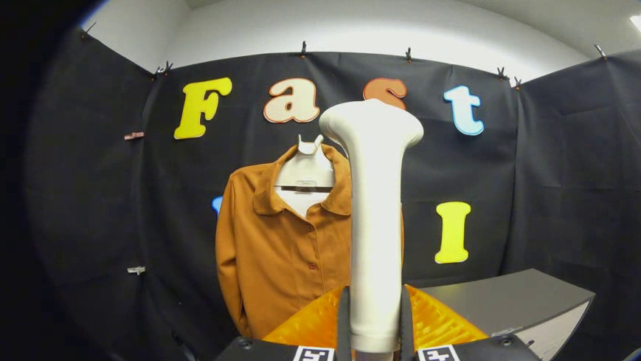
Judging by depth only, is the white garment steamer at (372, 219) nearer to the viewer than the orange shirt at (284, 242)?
Yes

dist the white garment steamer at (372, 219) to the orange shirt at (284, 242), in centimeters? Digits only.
43.0

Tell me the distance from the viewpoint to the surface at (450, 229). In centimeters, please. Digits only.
91.2

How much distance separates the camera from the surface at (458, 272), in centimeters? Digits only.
89.5

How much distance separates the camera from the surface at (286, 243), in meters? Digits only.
0.518

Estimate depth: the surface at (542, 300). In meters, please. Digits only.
0.331

